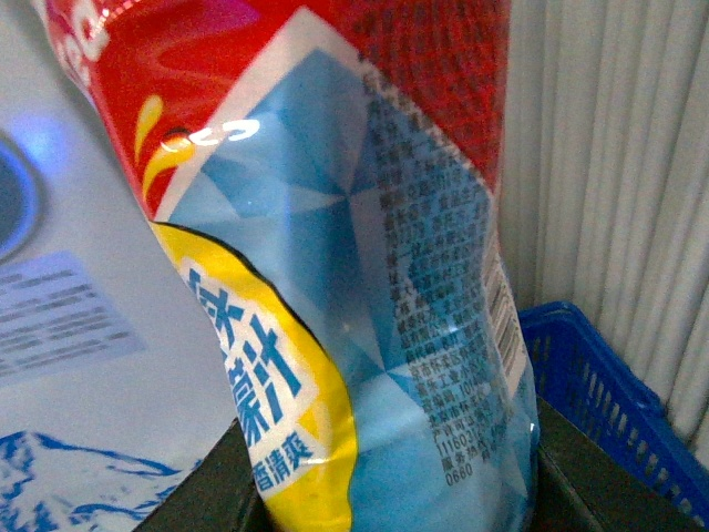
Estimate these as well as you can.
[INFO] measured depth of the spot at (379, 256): 6 centimeters.
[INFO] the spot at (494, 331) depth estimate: 7 centimeters.
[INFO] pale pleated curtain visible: Yep.
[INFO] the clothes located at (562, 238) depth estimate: Can't see any clothes.
